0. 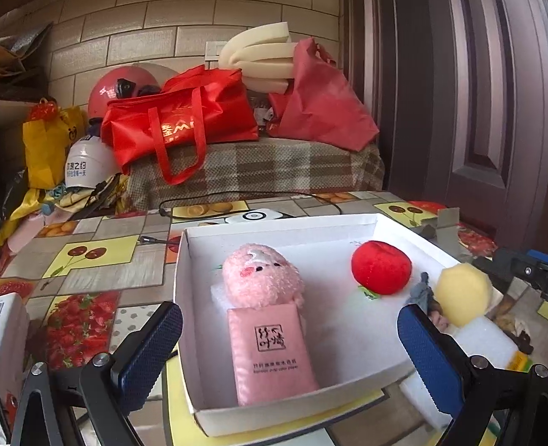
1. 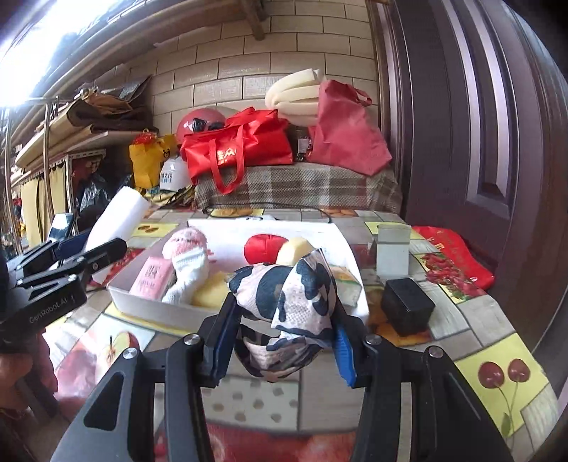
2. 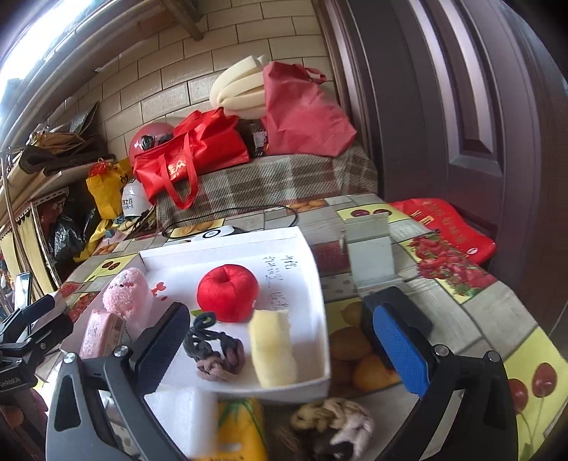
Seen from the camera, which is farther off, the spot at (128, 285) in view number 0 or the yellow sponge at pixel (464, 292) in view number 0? the spot at (128, 285) in view number 0
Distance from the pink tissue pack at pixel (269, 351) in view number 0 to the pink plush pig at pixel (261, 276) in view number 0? around 5.9 centimetres
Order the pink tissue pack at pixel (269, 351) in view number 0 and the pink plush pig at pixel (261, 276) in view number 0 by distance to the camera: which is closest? the pink tissue pack
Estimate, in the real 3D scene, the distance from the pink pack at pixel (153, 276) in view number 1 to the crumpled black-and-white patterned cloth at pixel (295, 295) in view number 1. around 21.1 centimetres
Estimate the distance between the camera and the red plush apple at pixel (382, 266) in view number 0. around 23.9 centimetres
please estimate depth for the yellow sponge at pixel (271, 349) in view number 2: around 12.2 centimetres
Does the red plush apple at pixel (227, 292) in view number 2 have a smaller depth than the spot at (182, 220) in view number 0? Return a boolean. true
